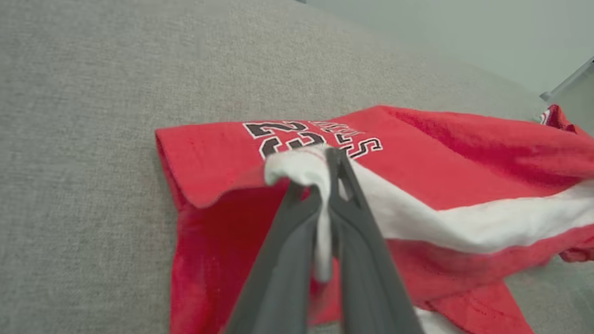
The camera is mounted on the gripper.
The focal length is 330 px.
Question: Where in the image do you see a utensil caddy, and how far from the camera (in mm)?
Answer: no utensil caddy in this image

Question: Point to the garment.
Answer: [457, 179]

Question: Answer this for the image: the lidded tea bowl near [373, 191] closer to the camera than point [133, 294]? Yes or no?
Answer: not found

